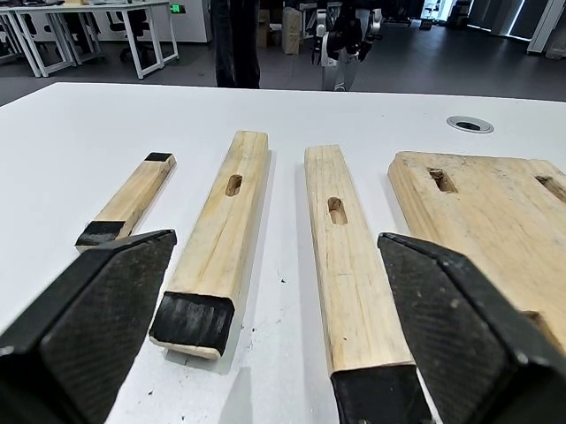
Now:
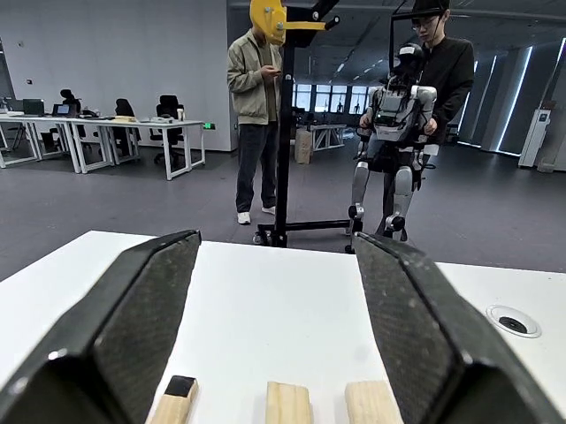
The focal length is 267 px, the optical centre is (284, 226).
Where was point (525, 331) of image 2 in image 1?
[479, 129]
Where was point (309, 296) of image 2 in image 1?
[280, 116]
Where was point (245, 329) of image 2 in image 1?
[217, 134]
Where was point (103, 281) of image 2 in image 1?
on the gripper
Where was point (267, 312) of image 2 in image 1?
[238, 125]
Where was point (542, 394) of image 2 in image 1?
on the gripper
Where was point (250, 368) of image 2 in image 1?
[221, 152]
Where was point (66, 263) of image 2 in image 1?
[37, 102]
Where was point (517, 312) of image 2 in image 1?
[475, 119]
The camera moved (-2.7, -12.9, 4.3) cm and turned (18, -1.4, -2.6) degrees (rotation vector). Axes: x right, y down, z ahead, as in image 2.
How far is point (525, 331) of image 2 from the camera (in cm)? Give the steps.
Same point in image 1: (479, 129)
Lens distortion: small
Without the rotation = (479, 129) rotated by (-18, 1.4, 2.6) degrees = (480, 224)
Parallax in y = 224 - 331 = -107 px
Pixels from centre = 224 - 226 = -2 px
Depth = (focal length · move down - pixels from centre · move ahead) / parallax = (267 · (-12.9) - (-2) · 4.3) / (-107) = (-3444.3 - (-8.6)) / (-107) = -3435.7 / (-107) = 32.1 cm
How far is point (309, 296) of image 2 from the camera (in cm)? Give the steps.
Same point in image 1: (280, 116)
Lens distortion: small
Without the rotation = (280, 116) rotated by (-18, 1.4, 2.6) degrees = (289, 206)
Parallax in y = 206 - 296 = -90 px
Pixels from centre = 206 - 226 = -20 px
Depth = (focal length · move down - pixels from centre · move ahead) / parallax = (267 · (-12.9) - (-20) · 4.3) / (-90) = (-3444.3 - (-86)) / (-90) = -3358.3 / (-90) = 37.3 cm
